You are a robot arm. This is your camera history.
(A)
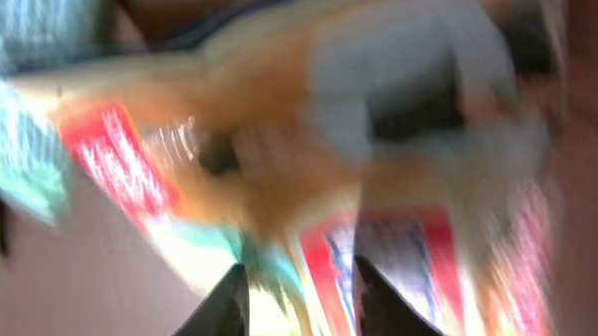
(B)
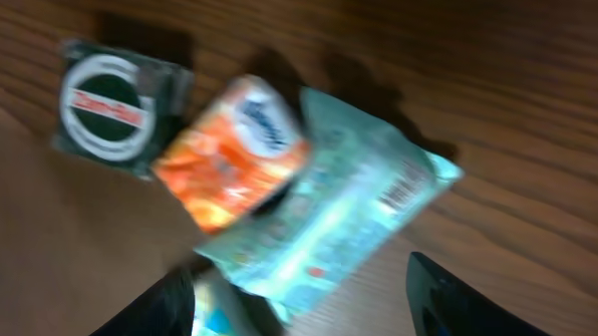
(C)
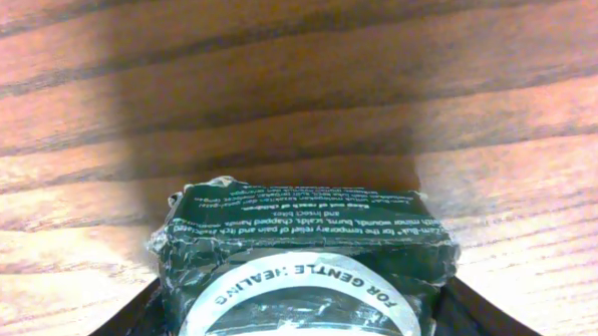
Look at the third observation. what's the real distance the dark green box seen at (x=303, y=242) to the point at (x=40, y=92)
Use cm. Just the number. 7.3
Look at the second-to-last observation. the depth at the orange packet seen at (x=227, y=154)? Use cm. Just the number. 15.8
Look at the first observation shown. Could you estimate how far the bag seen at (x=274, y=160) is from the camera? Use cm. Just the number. 10.0
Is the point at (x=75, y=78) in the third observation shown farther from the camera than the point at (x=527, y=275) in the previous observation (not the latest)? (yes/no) no
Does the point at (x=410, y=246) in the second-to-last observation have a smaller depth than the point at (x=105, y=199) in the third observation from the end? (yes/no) no
